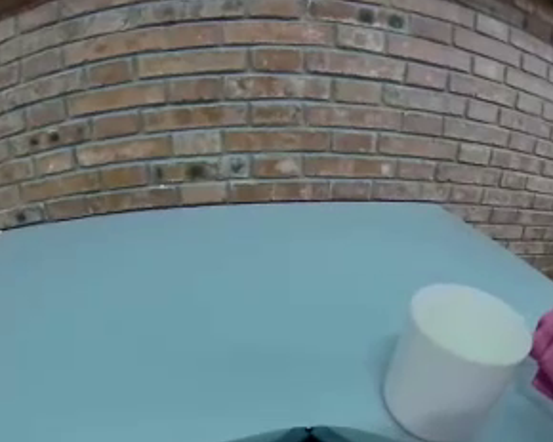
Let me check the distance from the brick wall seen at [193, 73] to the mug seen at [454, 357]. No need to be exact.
approximately 645 mm
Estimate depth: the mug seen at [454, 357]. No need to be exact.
approximately 133 mm
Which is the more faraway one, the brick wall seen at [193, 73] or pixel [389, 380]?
the brick wall seen at [193, 73]
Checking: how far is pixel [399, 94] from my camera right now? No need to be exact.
approximately 619 mm
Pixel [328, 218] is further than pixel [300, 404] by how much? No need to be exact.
approximately 392 mm
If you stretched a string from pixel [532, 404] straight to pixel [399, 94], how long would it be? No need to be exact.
approximately 642 mm
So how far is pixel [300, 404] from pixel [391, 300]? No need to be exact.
approximately 189 mm
